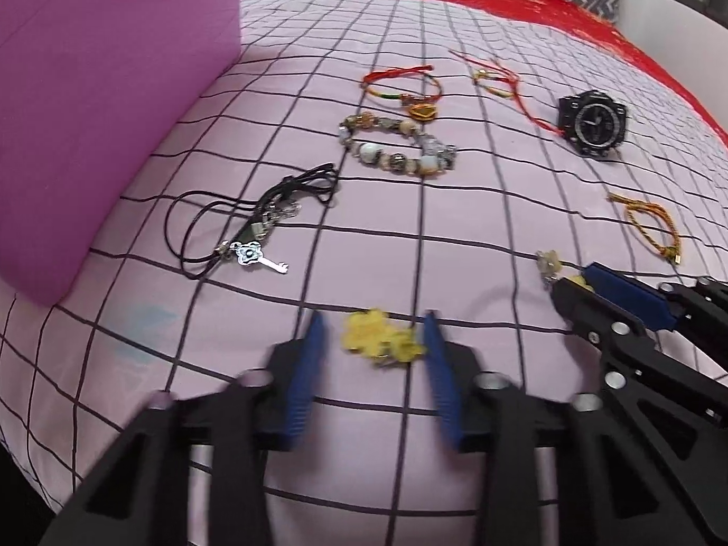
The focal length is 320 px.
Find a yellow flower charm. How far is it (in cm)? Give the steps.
Position in the image: (376, 339)
Endpoints: (347, 322), (419, 355)
Size in pixels = √((419 - 347)² + (355 - 322)²) = 79 px
True size ≈ 3.1 cm
Depth = focal length · true size / size in pixels = 320 · 3.1 / 79 = 12.6 cm
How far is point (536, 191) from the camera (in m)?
0.181
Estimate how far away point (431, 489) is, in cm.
8.6
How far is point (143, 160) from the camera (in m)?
0.167
